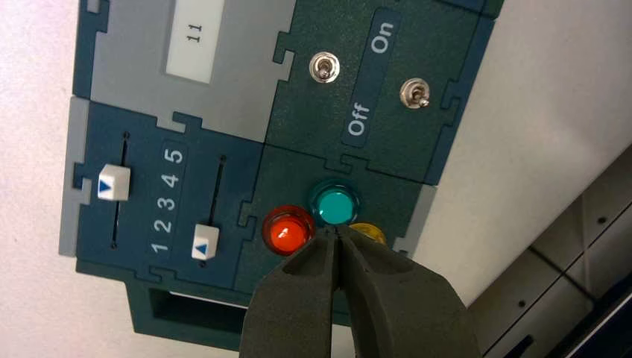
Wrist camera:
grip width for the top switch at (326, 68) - 0.7 inches.
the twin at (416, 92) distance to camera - 7.4 inches.
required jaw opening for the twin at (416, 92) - 0.7 inches.
